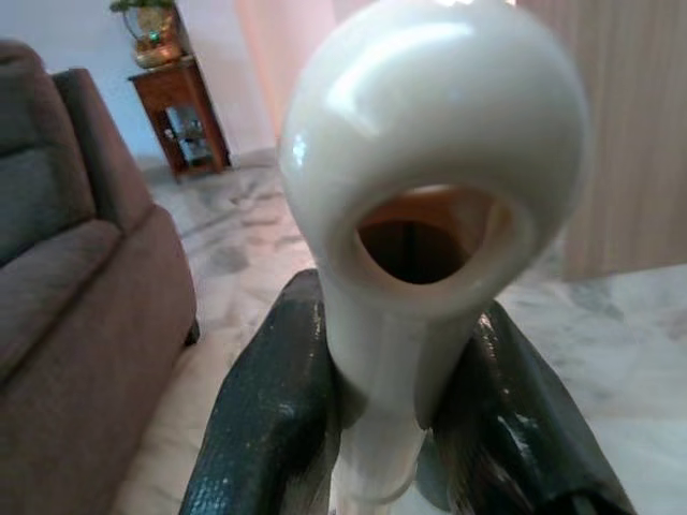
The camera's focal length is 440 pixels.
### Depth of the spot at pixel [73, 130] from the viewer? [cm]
It's 95.7 centimeters away.

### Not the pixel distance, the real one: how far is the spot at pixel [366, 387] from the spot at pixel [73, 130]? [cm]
Looks like 111.7 centimeters.

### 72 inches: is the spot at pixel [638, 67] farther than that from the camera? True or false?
false

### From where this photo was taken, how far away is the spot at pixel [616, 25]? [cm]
Roughly 90.4 centimeters.

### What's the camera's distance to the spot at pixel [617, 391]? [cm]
Somewhere near 92.3 centimeters.

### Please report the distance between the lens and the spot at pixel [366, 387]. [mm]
Close to 66 millimeters.

